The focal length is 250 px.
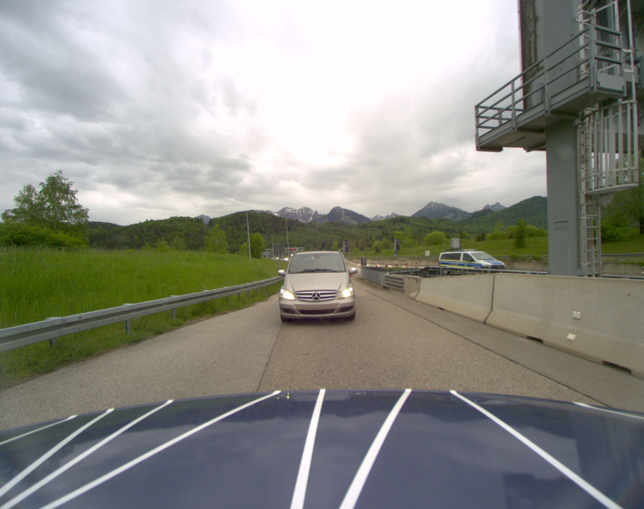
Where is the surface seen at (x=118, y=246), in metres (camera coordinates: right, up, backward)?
(-26.36, 0.95, -33.09)

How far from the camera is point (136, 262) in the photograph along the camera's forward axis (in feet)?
45.9

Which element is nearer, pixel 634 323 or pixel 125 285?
pixel 634 323

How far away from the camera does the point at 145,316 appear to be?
5.63 m

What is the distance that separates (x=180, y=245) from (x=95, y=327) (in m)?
36.7

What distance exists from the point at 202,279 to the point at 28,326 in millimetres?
8502

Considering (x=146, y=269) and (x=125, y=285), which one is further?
(x=146, y=269)

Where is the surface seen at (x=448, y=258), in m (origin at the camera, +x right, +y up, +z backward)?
(10.12, -0.36, -20.16)

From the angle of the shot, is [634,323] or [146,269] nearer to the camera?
[634,323]

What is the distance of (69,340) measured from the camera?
4.14 meters

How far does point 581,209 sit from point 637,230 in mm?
55156

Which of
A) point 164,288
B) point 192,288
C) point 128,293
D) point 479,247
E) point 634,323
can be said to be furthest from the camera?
point 479,247

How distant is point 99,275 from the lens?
28.3ft

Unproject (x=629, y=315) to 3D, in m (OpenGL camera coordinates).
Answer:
(3.93, -0.77, -3.19)

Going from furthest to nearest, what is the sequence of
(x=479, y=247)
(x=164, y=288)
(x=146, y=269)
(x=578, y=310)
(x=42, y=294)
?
(x=479, y=247) → (x=146, y=269) → (x=164, y=288) → (x=42, y=294) → (x=578, y=310)

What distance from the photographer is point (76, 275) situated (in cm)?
826

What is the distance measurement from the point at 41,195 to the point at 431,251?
2871 inches

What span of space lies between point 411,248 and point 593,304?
7942 cm

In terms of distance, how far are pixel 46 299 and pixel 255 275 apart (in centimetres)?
1151

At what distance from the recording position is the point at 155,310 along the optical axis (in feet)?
19.1

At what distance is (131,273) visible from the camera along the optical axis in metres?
10.6

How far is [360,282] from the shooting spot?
18749 mm

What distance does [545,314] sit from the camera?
432 centimetres
